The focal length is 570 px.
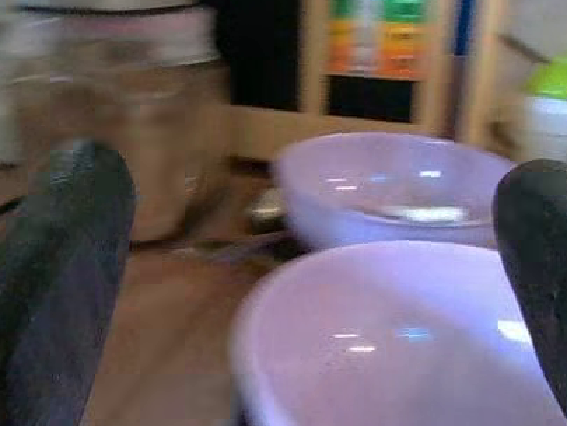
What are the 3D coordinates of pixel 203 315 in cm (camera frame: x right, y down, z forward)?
(-4.4, 5.6, 31.2)

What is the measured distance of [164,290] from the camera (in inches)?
13.12

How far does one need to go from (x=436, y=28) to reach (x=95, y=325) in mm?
348

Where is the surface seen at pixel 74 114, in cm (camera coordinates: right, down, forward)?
(-12.2, -5.8, 32.5)

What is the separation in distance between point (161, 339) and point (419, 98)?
23.8cm

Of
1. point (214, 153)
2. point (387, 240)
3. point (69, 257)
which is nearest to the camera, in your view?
point (69, 257)

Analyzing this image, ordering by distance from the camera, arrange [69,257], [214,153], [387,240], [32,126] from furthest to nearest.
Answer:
[214,153]
[32,126]
[387,240]
[69,257]

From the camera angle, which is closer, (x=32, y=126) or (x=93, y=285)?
(x=93, y=285)

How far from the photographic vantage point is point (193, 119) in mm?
345

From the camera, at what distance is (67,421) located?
7.4cm

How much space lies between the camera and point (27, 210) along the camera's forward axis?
78 mm

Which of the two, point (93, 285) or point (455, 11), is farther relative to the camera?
point (455, 11)

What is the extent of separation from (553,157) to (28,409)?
0.453 meters

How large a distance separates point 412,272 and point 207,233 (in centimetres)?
18.4

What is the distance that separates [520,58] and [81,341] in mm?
518

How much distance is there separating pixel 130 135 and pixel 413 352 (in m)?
0.198

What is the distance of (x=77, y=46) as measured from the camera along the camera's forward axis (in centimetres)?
30.9

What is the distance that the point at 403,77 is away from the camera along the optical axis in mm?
392

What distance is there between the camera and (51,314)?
6.7 cm

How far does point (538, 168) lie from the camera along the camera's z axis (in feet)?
0.310

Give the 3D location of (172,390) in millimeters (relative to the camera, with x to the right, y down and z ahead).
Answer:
(-51, 80, 263)

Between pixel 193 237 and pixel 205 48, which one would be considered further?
pixel 193 237

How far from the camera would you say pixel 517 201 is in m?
0.094
